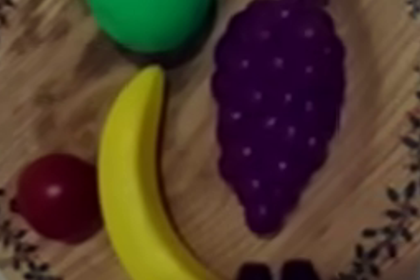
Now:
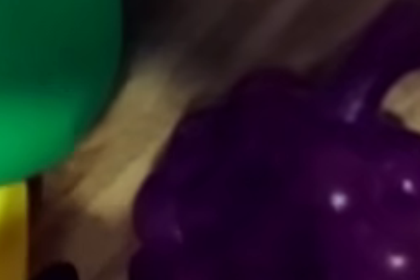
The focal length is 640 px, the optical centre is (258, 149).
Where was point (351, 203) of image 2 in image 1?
[289, 12]
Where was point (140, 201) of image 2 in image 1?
[216, 42]
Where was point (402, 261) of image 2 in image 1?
[309, 29]
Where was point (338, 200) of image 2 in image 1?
[284, 12]
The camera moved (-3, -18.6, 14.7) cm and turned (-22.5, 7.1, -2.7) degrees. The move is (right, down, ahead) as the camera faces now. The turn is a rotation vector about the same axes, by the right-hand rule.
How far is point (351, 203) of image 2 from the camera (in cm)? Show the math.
In image 1: (289, 12)
Lens distortion: small
Without the rotation = (289, 12) rotated by (22.5, -7.1, 2.7) degrees = (221, -293)
Disparity in y = -293 - 203 = -496 px
Pixels from centre = -293 - 149 = -442 px
Depth = (focal length * move down - pixels from centre * move ahead) / disparity = (640 * (-18.6) - (-442) * 14.7) / (-496) = (-11904 - (-6497.4)) / (-496) = -5406.6 / (-496) = 10.9 cm
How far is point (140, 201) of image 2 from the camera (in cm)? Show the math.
In image 1: (216, 42)
Lens distortion: small
Without the rotation = (216, 42) rotated by (22.5, -7.1, 2.7) degrees = (133, -260)
Disparity in y = -260 - 201 = -461 px
Pixels from centre = -260 - 149 = -409 px
Depth = (focal length * move down - pixels from centre * move ahead) / disparity = (640 * (-18.6) - (-409) * 14.7) / (-461) = (-11904 - (-6012.3)) / (-461) = -5891.7 / (-461) = 12.8 cm
